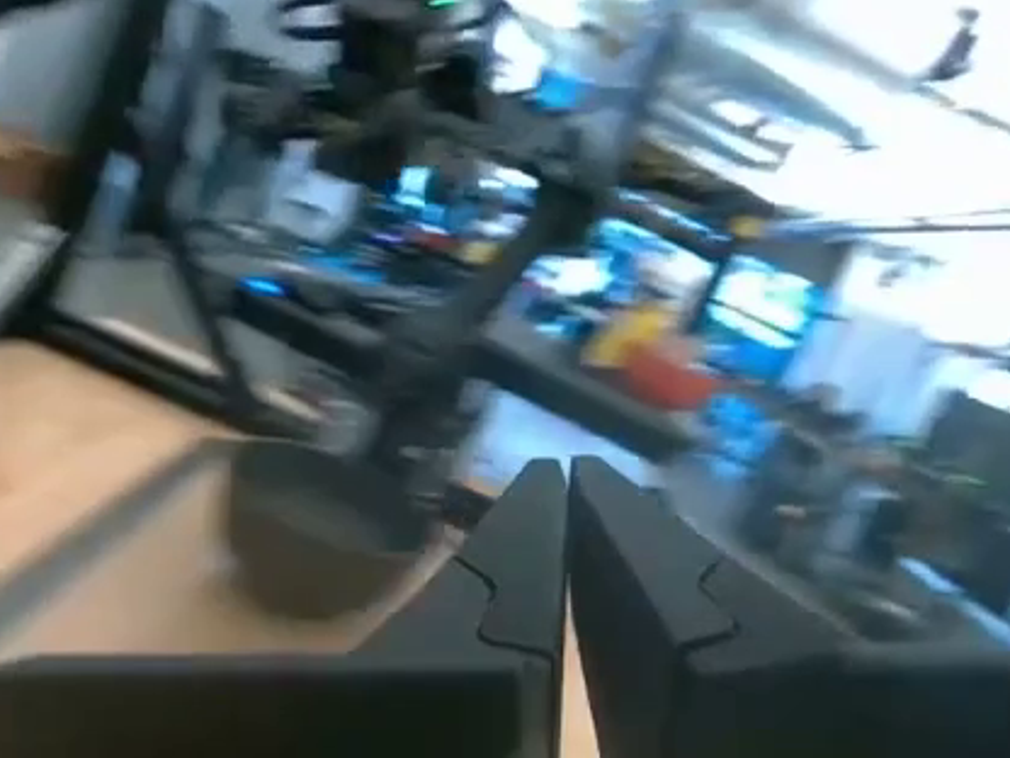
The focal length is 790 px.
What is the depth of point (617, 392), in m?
1.134
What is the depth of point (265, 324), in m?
1.105
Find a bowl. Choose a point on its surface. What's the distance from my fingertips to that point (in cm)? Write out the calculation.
Where the fingertips would meet: pixel (573, 489), depth ≈ 10.9 cm
Bowl: pixel (321, 577), depth ≈ 45.6 cm
Ahead = object depth − fingertip depth = 45.6 − 10.9 = 34.7 cm
Right of the fingertips ≈ -11.2 cm
Down from the fingertips ≈ 11.0 cm
Total distance = √(ahead² + right² + down²) = √(34.7² + (-11.2)² + 11.0²) = 38.1 cm
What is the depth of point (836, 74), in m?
4.663
